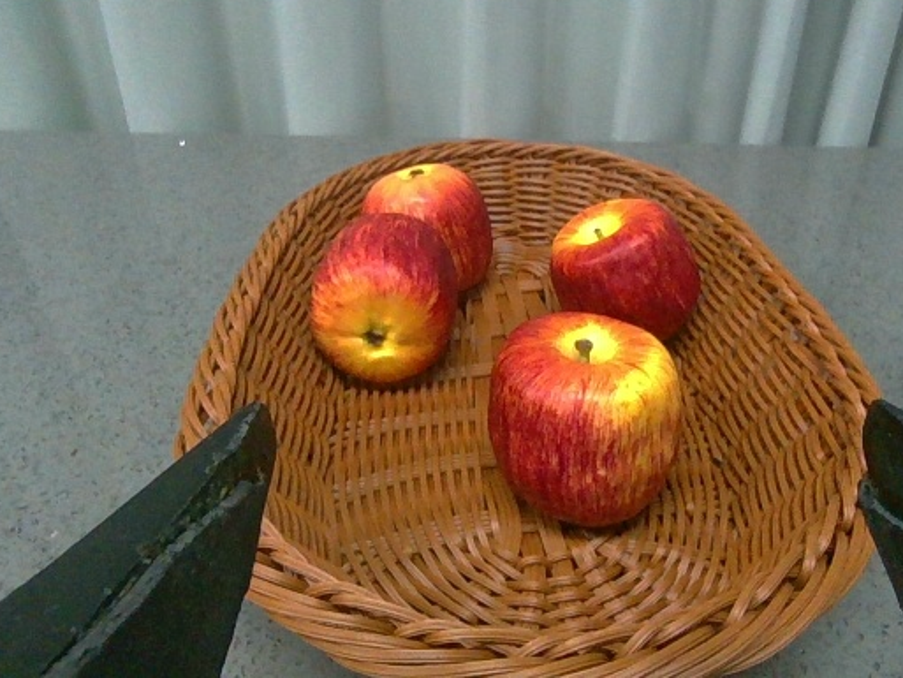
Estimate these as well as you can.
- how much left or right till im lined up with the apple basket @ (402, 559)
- 40 mm to the left
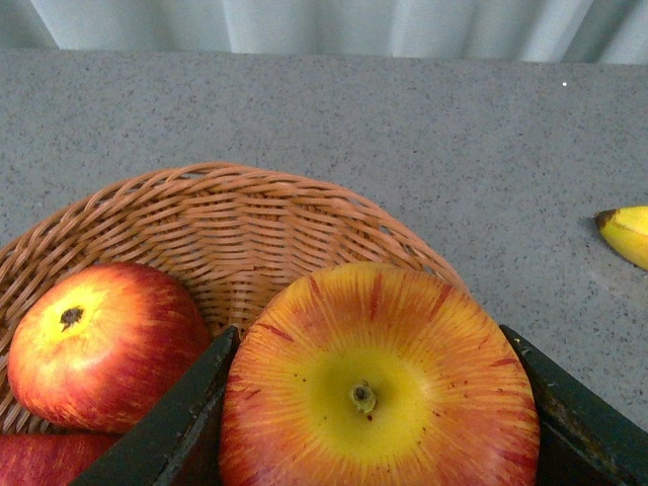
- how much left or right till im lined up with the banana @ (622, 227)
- 168 mm to the right
